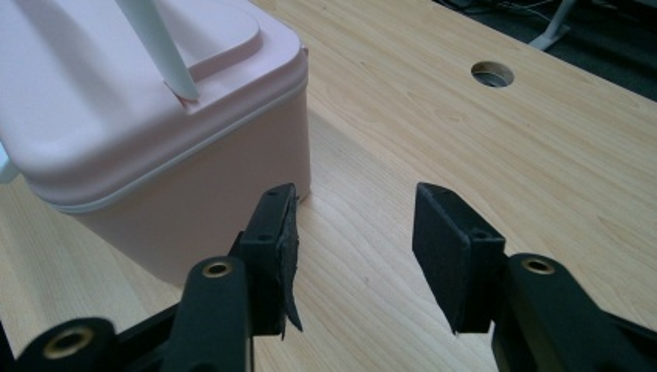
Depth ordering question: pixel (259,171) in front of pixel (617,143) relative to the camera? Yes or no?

Yes

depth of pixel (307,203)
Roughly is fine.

303mm

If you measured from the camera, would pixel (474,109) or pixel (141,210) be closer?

Pixel (141,210)

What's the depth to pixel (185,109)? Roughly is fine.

160mm

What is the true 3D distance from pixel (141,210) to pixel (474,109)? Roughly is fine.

337mm

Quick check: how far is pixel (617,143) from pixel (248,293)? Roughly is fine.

418mm

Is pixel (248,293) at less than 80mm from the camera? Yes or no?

Yes

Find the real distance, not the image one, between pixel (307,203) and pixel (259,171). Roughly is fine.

84mm

